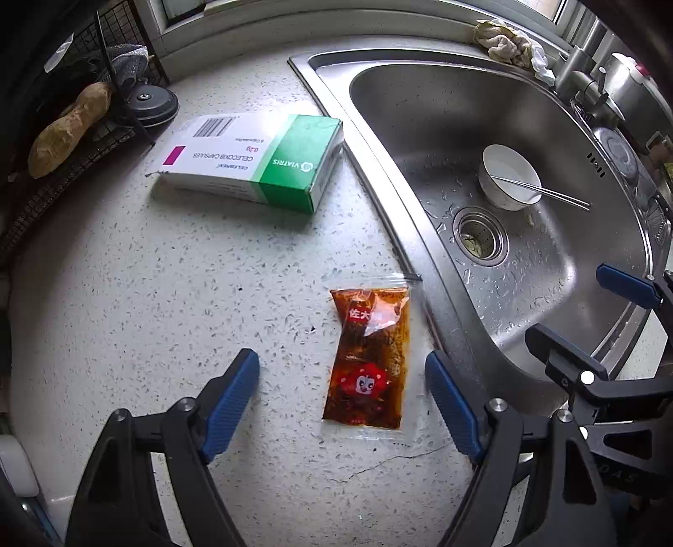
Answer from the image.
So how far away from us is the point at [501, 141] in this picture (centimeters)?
That's 33.7 centimeters.
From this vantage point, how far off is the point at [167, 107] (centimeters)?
I'd estimate 16.3 centimeters.
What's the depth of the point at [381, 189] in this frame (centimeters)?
The camera is 14.1 centimeters from the point at [381, 189].
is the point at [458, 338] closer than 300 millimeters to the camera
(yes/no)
yes
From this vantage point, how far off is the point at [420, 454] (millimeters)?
About 102 millimeters.
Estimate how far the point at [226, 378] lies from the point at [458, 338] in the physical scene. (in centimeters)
Close to 10.8 centimeters.
